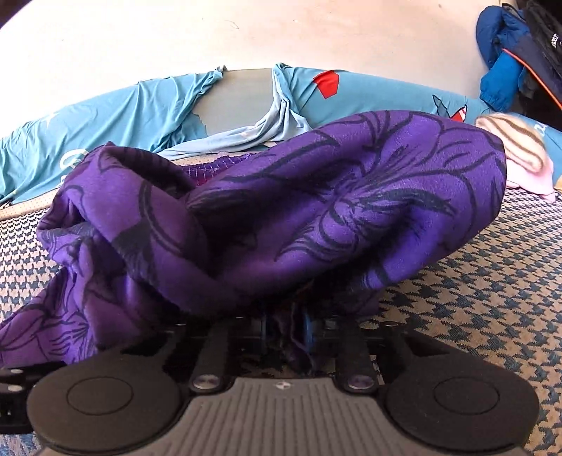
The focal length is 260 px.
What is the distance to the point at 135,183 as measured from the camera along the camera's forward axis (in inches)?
3.46

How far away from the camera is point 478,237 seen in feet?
0.754

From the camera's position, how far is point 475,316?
14.8 centimetres

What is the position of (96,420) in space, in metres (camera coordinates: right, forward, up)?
(-0.039, 0.035, -0.037)

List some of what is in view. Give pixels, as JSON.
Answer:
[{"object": "blue jacket", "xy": [502, 70]}, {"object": "purple garment", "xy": [288, 210]}, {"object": "striped cloth", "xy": [513, 143]}]

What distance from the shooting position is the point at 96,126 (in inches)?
13.24

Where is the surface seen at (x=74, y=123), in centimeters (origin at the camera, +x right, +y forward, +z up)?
(-37.7, 32.3, 21.9)

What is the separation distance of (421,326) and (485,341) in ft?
0.170

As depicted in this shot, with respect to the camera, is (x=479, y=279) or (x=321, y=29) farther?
(x=321, y=29)

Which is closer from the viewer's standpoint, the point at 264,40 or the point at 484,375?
the point at 484,375

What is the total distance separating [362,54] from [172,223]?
583 mm

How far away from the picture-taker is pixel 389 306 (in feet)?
0.554

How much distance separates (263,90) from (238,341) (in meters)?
0.416

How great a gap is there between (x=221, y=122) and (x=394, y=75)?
0.426 m

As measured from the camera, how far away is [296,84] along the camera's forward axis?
38.7 centimetres

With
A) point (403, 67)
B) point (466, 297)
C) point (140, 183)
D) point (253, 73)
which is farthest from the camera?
point (403, 67)

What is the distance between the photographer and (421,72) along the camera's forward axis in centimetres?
48.0

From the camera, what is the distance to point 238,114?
38.7 cm
